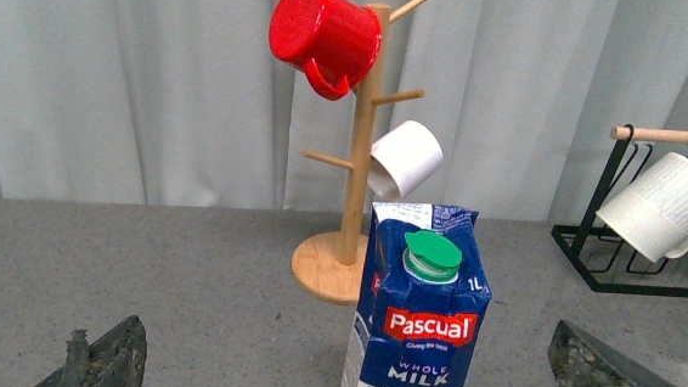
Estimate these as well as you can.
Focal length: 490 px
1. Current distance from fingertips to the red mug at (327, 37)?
roughly 33.3 cm
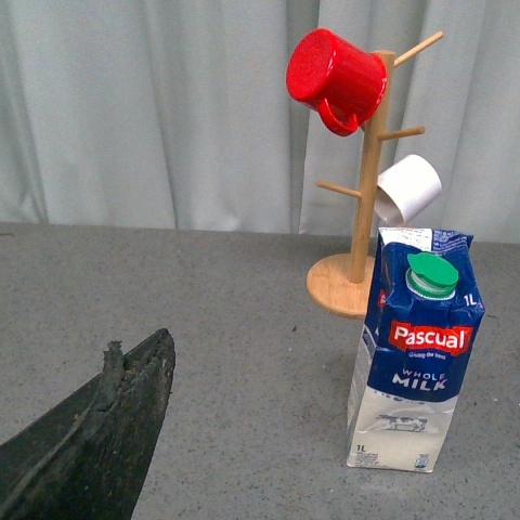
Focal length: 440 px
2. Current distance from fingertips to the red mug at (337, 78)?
roughly 33.3 cm
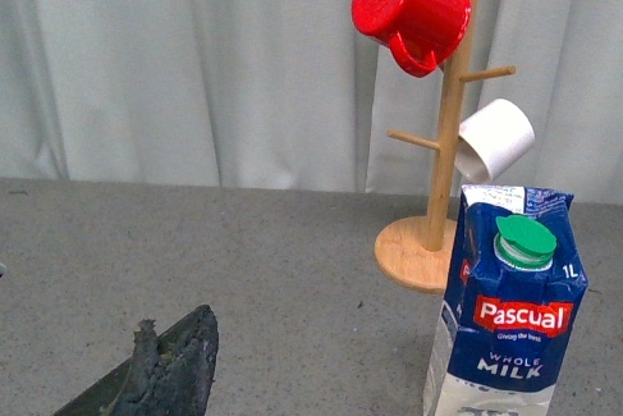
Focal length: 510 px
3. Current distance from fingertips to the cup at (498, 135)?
roughly 43.2 cm
